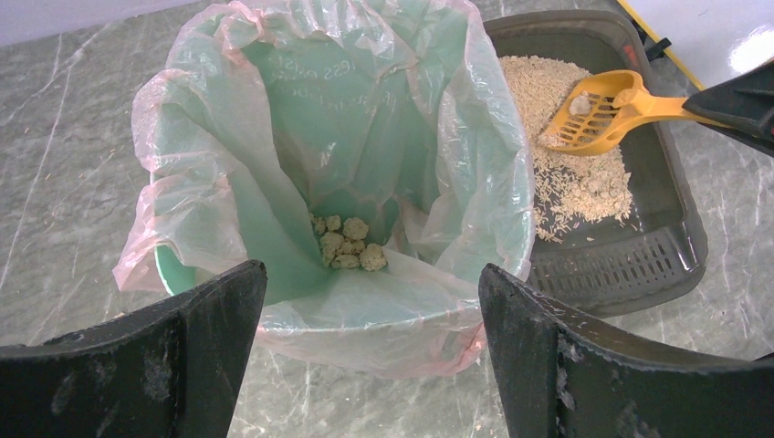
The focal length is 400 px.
the scoop offset left or right of the fingertips: right 23cm
Euclidean distance to the lined bin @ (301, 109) from fingertips: 23cm
measured fingertip distance to the litter box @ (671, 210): 44cm
gripper advance needed to reach the scoop: 28cm
